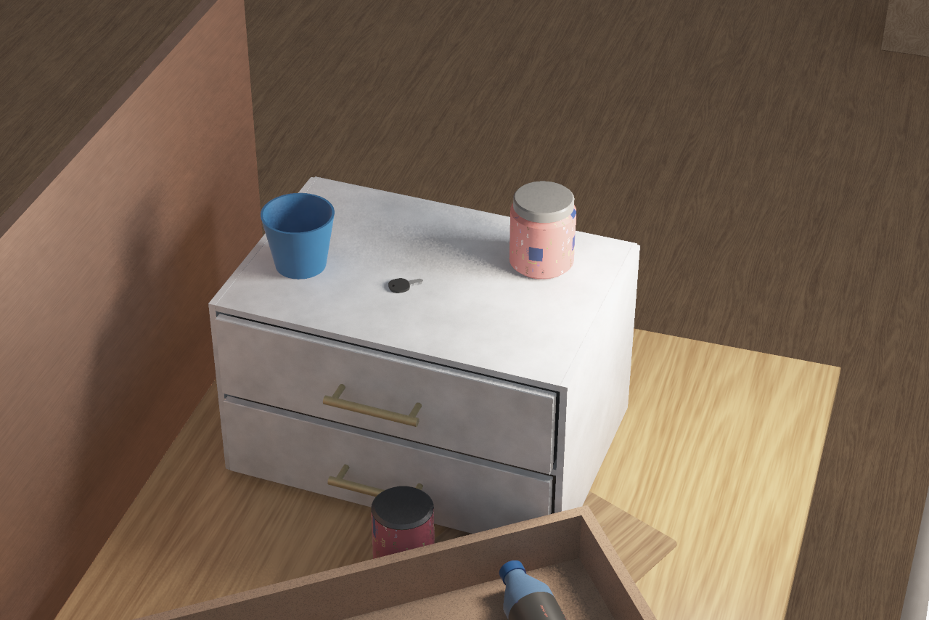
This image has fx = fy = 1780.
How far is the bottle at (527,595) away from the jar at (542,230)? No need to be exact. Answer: Approximately 43 cm.
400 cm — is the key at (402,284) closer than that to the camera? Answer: Yes.
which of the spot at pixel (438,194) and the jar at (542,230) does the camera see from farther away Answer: The spot at pixel (438,194).
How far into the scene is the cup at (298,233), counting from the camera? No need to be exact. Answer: Approximately 214 cm.
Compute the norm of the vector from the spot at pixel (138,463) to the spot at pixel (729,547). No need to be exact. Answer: Approximately 79 cm.
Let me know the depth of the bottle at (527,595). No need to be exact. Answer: Approximately 205 cm.
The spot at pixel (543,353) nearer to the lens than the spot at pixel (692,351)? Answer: Yes.
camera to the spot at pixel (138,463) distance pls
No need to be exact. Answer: Approximately 239 cm.
